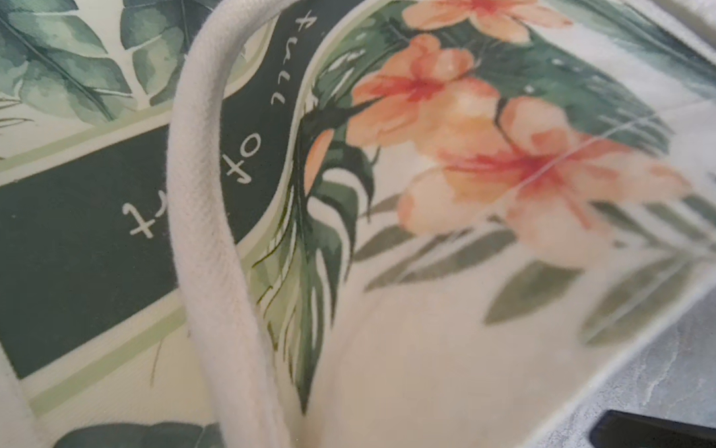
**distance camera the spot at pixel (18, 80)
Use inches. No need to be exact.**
It's roughly 10 in from the lens.

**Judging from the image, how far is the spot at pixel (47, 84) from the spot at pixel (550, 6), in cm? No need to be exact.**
Best guess: 27 cm.

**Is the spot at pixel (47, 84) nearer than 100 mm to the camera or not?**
Nope

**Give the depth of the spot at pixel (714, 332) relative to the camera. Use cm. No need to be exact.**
I'd say 47 cm.

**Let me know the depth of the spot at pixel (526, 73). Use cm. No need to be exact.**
Depth: 11 cm.

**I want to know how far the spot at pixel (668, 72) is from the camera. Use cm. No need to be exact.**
Its depth is about 11 cm.

